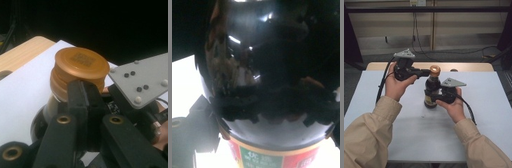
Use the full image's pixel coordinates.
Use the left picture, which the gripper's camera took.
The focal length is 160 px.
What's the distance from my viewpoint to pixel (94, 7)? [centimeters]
105.0 centimeters
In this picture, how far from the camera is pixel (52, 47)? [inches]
21.4 inches
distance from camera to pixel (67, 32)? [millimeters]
1243 millimeters
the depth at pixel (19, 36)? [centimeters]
144.6 centimeters
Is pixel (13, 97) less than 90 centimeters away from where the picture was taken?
yes
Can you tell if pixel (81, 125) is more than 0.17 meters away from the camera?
no
